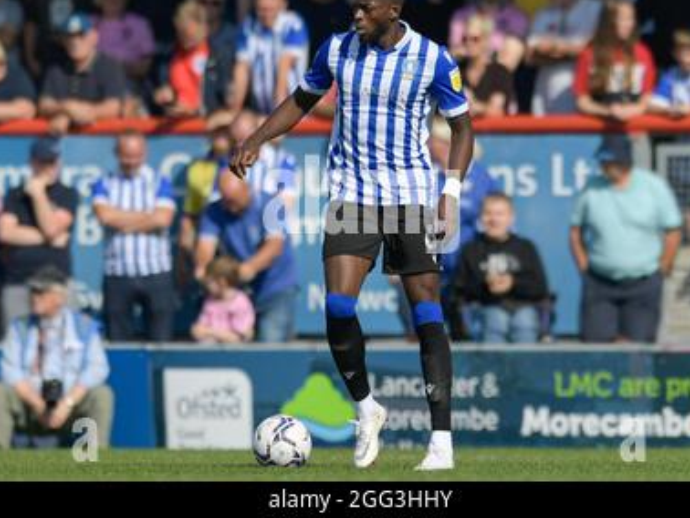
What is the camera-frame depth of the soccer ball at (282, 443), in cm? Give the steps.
Edges: (252, 441), (312, 441)
Actual size across the view ≈ 30.5 cm
Size in pixels = 312 - 252 = 60 px
Focal length ≈ 2380 px
Depth = focal length × actual size / size in pixels = 2380 × 30.5 / 60 = 1209.8 cm
